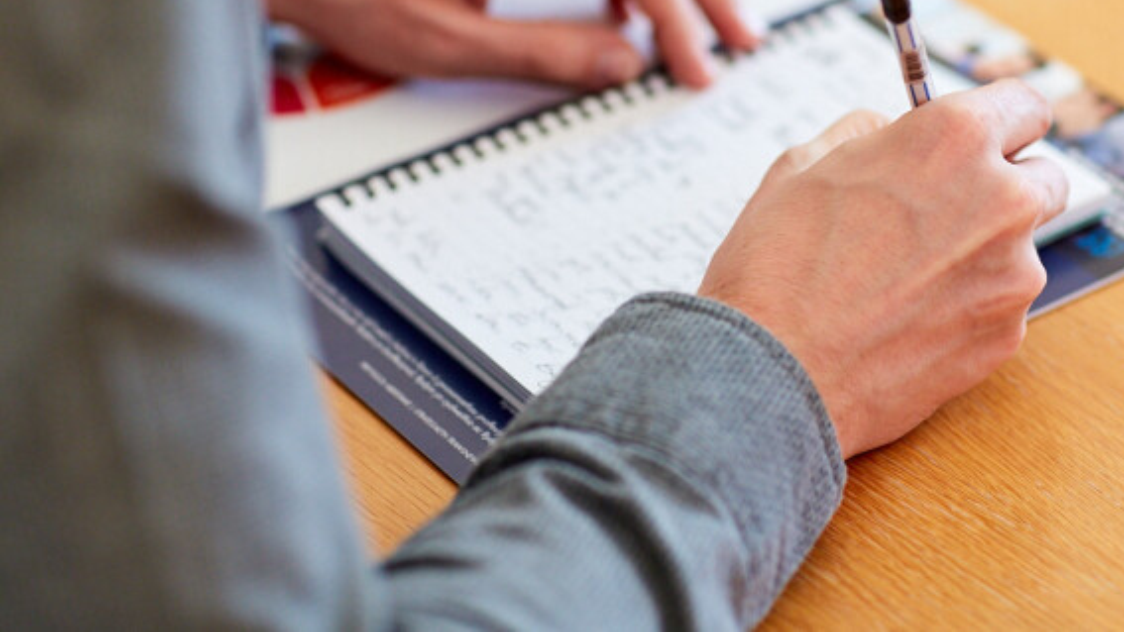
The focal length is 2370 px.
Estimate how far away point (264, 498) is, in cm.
51.9
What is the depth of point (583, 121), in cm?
78.8
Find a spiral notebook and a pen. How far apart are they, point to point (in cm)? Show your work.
Spiral notebook: pixel (607, 197), depth ≈ 74.5 cm
Pen: pixel (904, 30), depth ≈ 69.0 cm
Difference across the image ≈ 10.2 cm
Depth difference = 74.5 − 69.0 = 5.5 cm
Distance = √(difference across the image² + depth difference²) = √(10.2² + 5.5²) = 11.6 cm
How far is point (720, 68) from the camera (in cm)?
81.5
